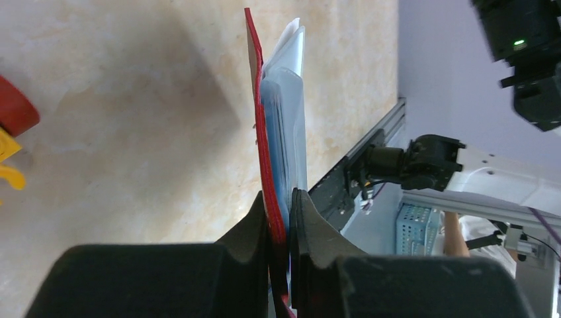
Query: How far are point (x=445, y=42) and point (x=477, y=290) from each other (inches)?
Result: roughly 30.3 in
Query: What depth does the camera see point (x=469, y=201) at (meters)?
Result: roughly 0.770 m
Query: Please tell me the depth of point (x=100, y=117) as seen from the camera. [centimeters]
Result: roughly 16.3 cm
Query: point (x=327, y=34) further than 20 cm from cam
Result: yes
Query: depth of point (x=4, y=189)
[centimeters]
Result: roughly 13.4 cm
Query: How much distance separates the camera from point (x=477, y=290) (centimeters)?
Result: roughly 3.1 cm
